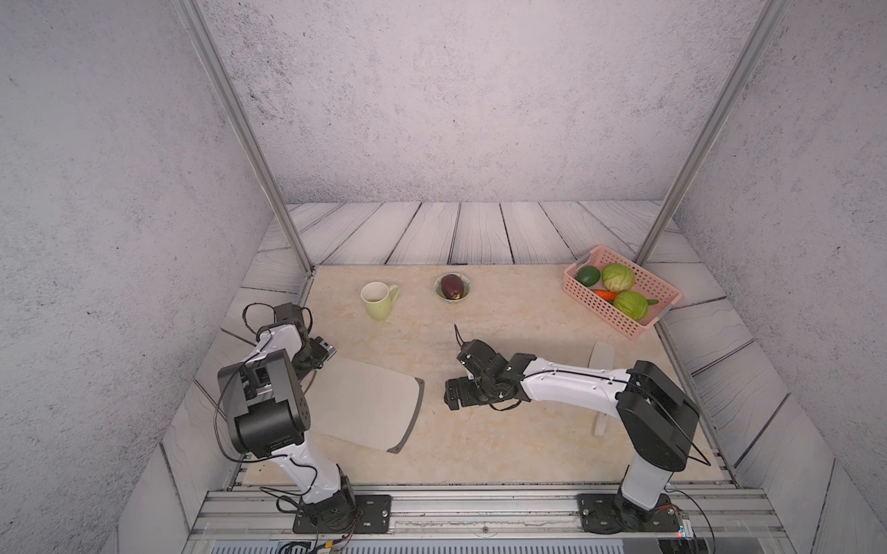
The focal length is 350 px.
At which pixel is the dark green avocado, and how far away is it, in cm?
(588, 276), 115.1 cm
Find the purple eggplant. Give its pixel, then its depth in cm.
(452, 286), 110.0 cm
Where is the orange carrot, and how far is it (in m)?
(605, 295), 1.113 m
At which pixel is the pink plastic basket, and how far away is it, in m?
(647, 282), 1.113 m
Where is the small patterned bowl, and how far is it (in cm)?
(452, 288), 108.9 cm
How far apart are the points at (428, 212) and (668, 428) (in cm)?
85.7
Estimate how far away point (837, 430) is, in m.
0.623
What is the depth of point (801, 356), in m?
0.686
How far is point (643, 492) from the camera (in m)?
0.601
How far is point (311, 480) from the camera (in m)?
0.582
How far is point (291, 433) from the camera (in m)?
0.494
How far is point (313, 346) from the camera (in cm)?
88.1
